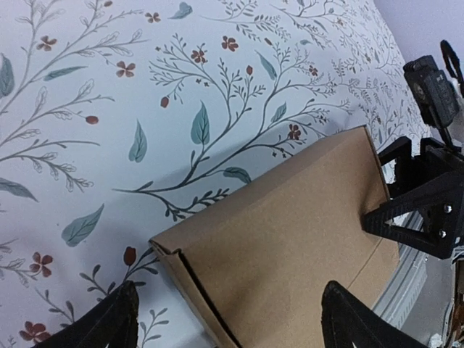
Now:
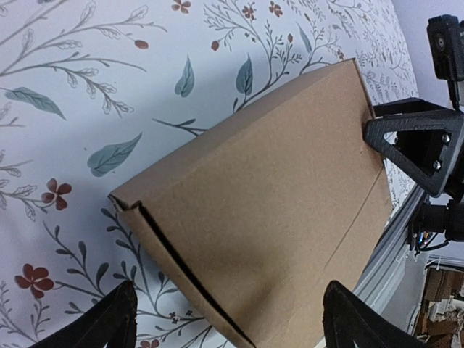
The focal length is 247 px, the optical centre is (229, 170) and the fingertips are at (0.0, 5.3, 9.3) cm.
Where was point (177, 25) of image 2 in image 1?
[123, 91]
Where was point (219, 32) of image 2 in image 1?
[167, 86]
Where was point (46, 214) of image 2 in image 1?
[36, 281]
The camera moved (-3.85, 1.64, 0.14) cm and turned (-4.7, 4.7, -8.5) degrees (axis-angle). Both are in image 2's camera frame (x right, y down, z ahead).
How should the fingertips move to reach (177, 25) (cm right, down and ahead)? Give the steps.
Same point in image 1: (123, 91)
Lens distortion: large, but it mostly cancels out here
Without the rotation = (123, 91) rotated by (4.7, -4.7, 8.5) degrees = (110, 47)
Parallax in x = 110 - 177 = -67 px
Pixels from centre = 110 - 229 = -119 px
Depth = (focal length * move right - pixels from centre * move ahead) / parallax = (247 * (-3.85) - (-119) * 0.14) / (-67) = (-950.95 - (-16.66)) / (-67) = -934.29 / (-67) = 13.9 cm
Right of the camera ≈ -3.4 cm
Down from the camera ≈ -9.4 cm
Offset = (right, down, depth) - fingertips = (-3.4, -9.4, 13.9) - (0.0, 5.3, 9.3) = (-3.4, -14.7, 4.6) cm
Between the fingers? no
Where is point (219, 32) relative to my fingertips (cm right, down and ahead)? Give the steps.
Same point in image 1: (167, 86)
Lens distortion: large, but it mostly cancels out here
Without the rotation = (167, 86) rotated by (4.7, -4.7, 8.5) degrees = (158, 50)
Parallax in x = 158 - 219 = -61 px
Pixels from centre = 158 - 229 = -71 px
Depth = (focal length * move right - pixels from centre * move ahead) / parallax = (247 * (-3.85) - (-71) * 0.14) / (-61) = (-950.95 - (-9.94)) / (-61) = -941.01 / (-61) = 15.4 cm
Right of the camera ≈ -0.7 cm
Down from the camera ≈ -9.6 cm
Offset = (right, down, depth) - fingertips = (-0.7, -9.6, 15.4) - (0.0, 5.3, 9.3) = (-0.7, -14.9, 6.1) cm
Between the fingers? no
